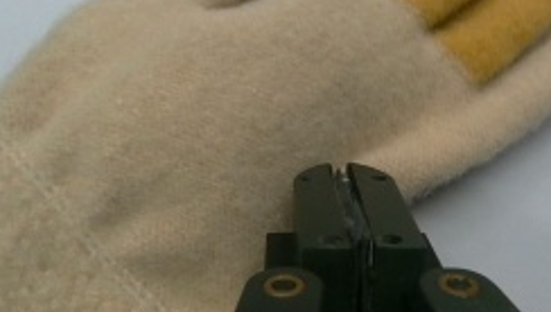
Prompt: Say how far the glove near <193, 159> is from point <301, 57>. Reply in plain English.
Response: Around 34 mm.

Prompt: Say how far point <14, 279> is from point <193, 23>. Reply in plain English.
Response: Just about 69 mm.

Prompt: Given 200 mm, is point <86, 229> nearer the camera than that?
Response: Yes

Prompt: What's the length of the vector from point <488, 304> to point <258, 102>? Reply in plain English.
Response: The distance is about 67 mm.

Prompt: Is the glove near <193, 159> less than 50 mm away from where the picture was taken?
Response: No

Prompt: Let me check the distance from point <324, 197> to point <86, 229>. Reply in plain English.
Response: Around 51 mm.

